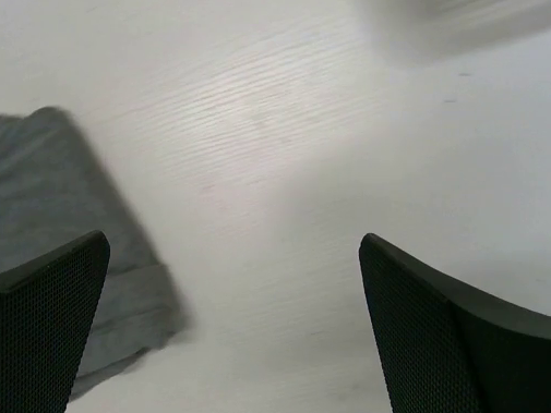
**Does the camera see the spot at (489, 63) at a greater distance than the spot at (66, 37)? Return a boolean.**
False

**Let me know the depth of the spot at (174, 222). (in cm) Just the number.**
36.3

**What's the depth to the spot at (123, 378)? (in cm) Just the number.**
37.8

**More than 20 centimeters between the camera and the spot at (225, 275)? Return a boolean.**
True

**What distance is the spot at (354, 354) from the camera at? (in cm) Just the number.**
34.7

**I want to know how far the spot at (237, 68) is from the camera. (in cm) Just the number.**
34.7

